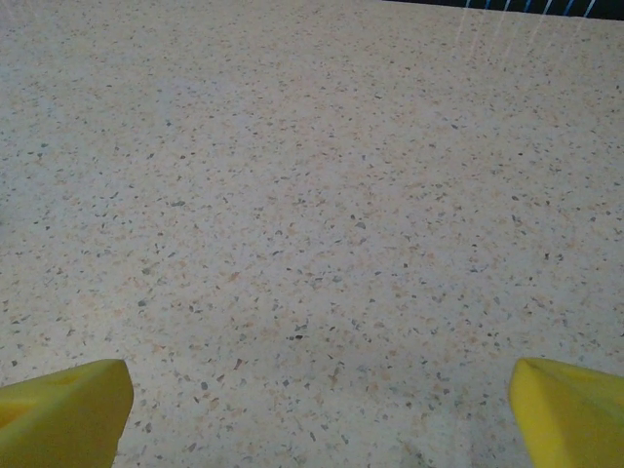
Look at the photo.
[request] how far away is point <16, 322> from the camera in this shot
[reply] 17.0 cm
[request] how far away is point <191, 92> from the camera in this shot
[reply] 27.5 cm
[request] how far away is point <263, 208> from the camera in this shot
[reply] 21.0 cm
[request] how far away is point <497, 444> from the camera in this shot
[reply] 14.1 cm
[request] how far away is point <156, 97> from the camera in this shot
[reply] 27.1 cm
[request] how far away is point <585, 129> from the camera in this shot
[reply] 25.0 cm
